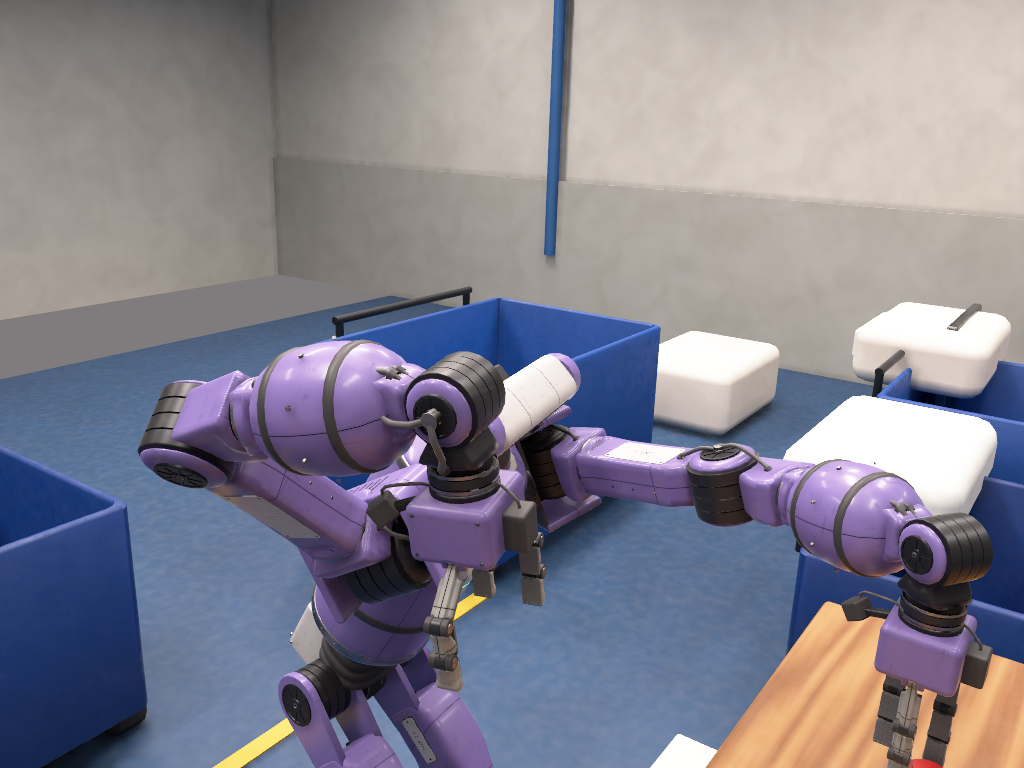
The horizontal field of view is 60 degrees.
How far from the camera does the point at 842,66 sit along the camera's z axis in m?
5.89

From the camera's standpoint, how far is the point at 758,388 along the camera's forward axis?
5349 millimetres

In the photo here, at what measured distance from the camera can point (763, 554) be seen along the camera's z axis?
3752 millimetres

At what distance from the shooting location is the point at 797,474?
110.3 centimetres

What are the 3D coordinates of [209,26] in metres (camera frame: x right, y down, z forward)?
(-2.789, -3.296, 8.253)

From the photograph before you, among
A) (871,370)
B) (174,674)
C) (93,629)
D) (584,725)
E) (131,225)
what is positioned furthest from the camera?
(131,225)

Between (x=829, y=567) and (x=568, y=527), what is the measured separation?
1652 mm

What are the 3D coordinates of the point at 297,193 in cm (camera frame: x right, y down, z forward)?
(-216.5, -192.3, 903.7)

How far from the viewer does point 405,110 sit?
8.08 meters

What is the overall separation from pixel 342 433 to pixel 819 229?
5949mm

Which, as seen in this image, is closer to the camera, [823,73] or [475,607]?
[475,607]

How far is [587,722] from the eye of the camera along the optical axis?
268.9cm

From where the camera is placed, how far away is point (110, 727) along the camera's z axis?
2421mm

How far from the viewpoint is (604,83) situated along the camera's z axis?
271.44 inches

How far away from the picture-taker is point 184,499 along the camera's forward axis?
13.447 ft

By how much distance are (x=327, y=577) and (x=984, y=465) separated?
2551 millimetres

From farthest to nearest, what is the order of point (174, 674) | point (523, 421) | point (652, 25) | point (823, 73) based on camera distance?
point (652, 25) → point (823, 73) → point (174, 674) → point (523, 421)

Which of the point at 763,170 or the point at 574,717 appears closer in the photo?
the point at 574,717

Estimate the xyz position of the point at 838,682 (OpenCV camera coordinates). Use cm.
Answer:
(54.9, 50.2, 150.4)

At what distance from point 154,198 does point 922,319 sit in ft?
21.67

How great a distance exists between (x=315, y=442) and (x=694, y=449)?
24.75 inches

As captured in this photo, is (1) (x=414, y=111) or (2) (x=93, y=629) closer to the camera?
(2) (x=93, y=629)

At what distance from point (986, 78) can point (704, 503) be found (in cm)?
537.9
